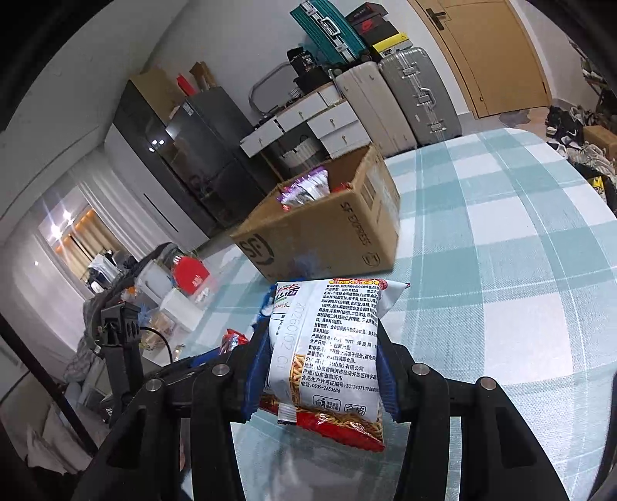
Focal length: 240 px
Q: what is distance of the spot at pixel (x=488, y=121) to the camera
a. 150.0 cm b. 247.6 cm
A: a
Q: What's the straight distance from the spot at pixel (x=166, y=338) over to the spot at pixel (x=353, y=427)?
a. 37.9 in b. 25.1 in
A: a
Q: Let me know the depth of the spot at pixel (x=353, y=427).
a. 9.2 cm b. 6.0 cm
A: a
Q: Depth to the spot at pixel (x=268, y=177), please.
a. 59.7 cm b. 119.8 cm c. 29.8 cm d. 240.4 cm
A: d
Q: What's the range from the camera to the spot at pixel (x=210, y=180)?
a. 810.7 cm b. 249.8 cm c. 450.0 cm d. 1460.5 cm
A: b
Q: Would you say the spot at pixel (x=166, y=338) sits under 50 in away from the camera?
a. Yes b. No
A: a
